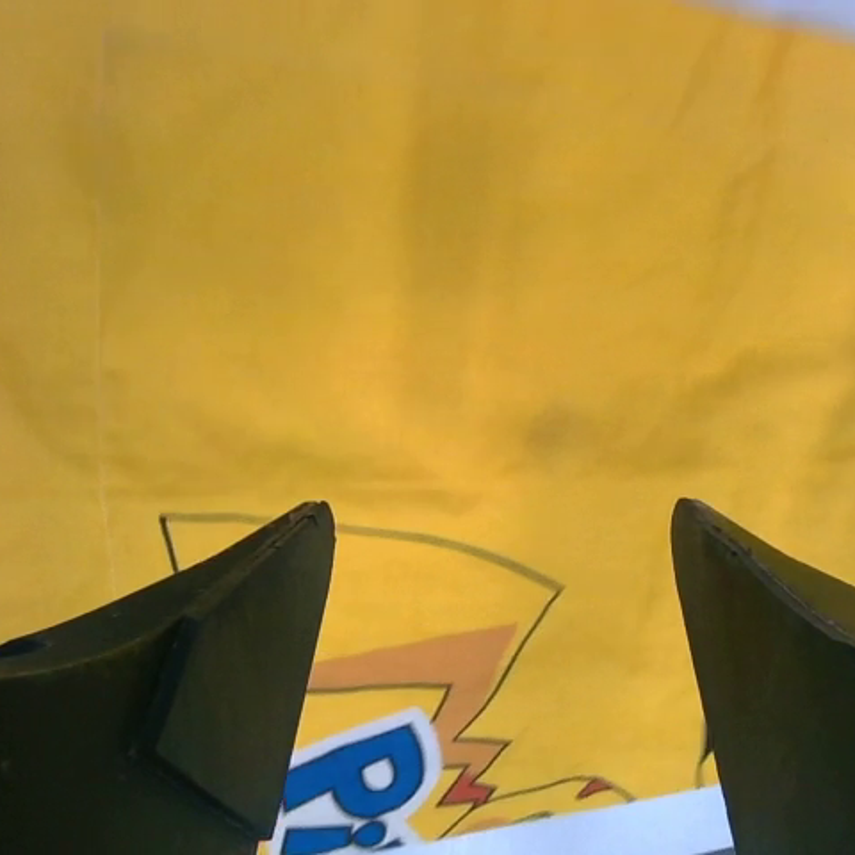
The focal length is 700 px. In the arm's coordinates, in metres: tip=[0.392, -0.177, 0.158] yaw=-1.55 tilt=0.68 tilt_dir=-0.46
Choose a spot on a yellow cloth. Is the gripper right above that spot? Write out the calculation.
Yellow cloth: pixel (499, 276)
Going straight down, the gripper lands at: (388, 396)
Gap right in the picture ≈ 0.043 m
Gap up in the picture ≈ 0.042 m
Picture right, in the arm's axes = (cos(yaw), sin(yaw)) = (cos(-1.55), sin(-1.55)) = (0.021, -1.000)
Picture up, in the arm's axes = (-sin(yaw), cos(yaw)) = (1.000, 0.021)
Move = gap right × picture right + gap up × picture up = 0.043 × (0.021, -1.000) + 0.042 × (1.000, 0.021) = (0.043, -0.042) m
New position = tip + move = (0.392, -0.177) + (0.043, -0.042) = (0.435, -0.219) m
Distance to move = √(0.043² + (-0.042)²) = 0.060 m
Lined up (within 0.02 m)? 0.060 ≥ 0.02, so no
